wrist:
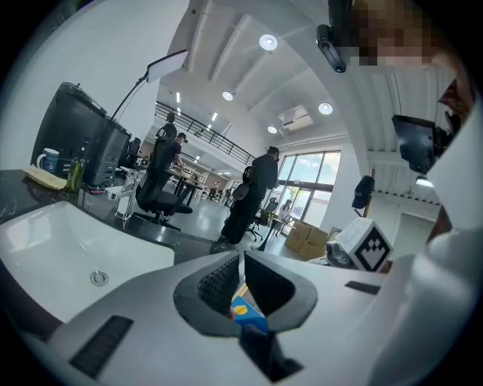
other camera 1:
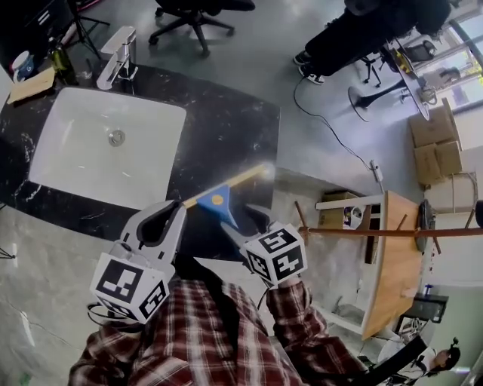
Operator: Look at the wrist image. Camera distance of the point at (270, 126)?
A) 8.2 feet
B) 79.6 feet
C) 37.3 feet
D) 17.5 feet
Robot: D) 17.5 feet
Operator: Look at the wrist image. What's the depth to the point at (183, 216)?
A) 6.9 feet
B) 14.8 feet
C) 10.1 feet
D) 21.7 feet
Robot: A) 6.9 feet
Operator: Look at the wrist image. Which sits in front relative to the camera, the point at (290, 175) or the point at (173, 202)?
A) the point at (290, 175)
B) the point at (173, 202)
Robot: B) the point at (173, 202)
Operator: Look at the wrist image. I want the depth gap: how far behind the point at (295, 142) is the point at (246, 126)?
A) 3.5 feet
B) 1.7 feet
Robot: A) 3.5 feet
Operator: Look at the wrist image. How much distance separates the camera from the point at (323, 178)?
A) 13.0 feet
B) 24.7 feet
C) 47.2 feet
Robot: A) 13.0 feet
